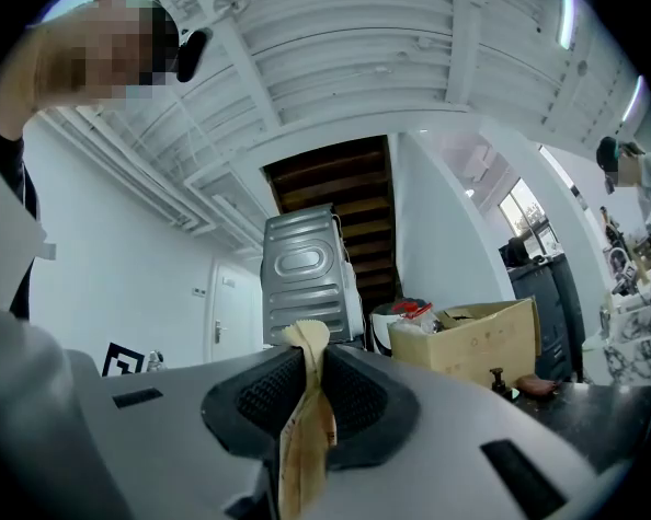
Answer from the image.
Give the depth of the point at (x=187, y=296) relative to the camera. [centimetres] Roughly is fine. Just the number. 165
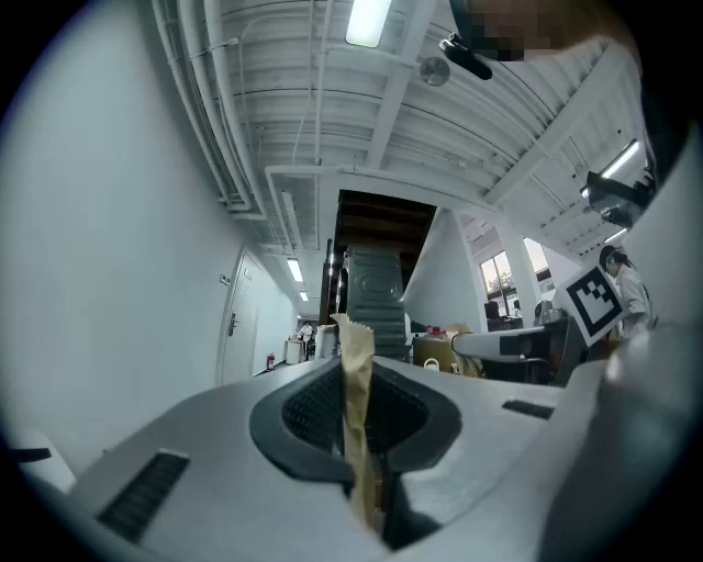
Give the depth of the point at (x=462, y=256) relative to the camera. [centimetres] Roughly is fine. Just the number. 164
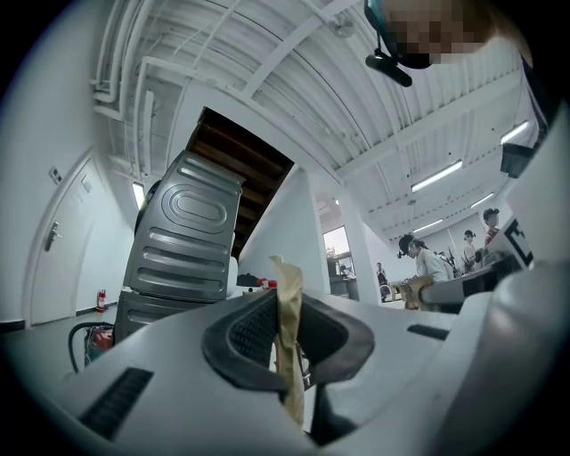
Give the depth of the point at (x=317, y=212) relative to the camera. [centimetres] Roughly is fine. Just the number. 148
